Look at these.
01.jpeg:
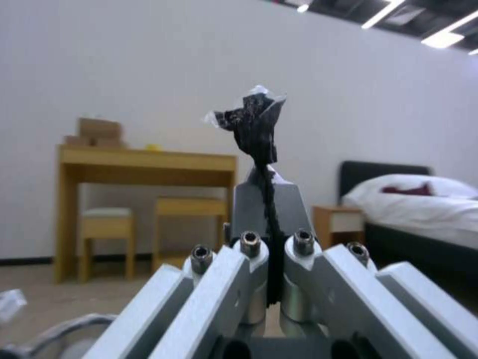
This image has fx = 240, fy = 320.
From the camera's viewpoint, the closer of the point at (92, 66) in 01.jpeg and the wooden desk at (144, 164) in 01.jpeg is the wooden desk at (144, 164) in 01.jpeg.
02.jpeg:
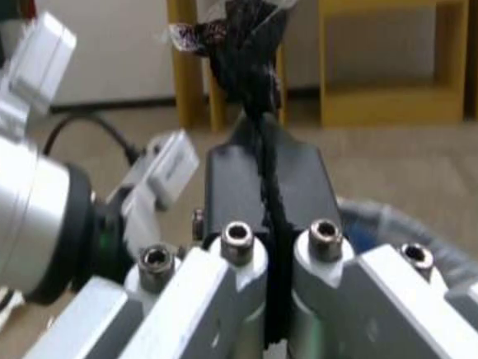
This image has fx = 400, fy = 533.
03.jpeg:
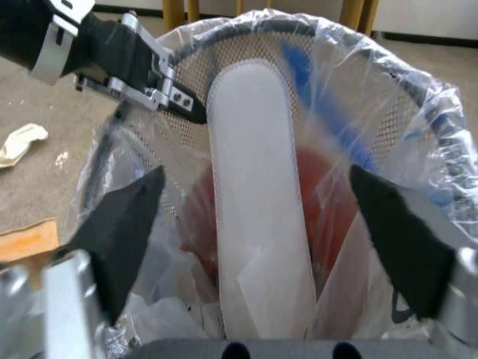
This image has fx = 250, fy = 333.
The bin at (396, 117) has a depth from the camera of 0.18 meters.
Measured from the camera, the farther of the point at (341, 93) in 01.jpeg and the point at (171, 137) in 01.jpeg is the point at (341, 93) in 01.jpeg.
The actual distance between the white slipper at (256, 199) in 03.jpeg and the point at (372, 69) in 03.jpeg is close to 0.12 meters.
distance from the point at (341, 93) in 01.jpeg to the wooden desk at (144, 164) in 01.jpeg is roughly 2.31 meters
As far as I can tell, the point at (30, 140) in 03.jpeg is 0.82 meters from the camera.
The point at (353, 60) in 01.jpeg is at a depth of 2.95 meters.
